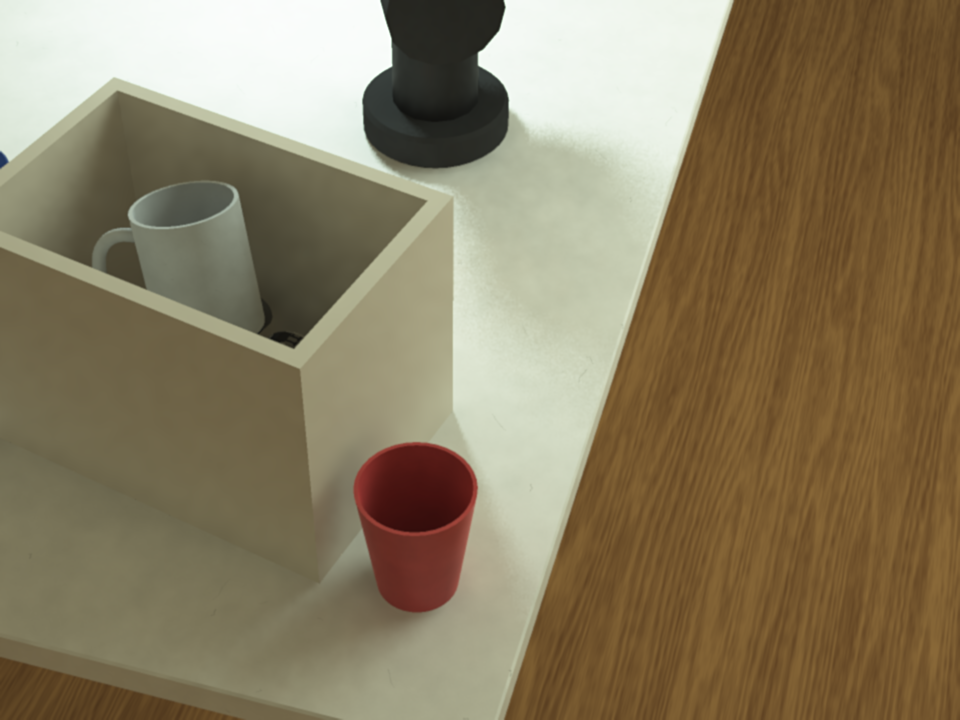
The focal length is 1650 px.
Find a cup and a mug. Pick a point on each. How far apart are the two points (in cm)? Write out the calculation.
Cup: at (416, 504), depth ≈ 119.6 cm
Mug: at (193, 251), depth ≈ 116.3 cm
Difference across the image ≈ 23.9 cm
Depth difference = 119.6 − 116.3 = 3.3 cm
Straight-line distance = √(difference across the image² + depth difference²) = √(23.9² + 3.3²) = 24.1 cm
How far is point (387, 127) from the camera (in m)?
1.540
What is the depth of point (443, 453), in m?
1.161
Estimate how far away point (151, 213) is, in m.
1.214
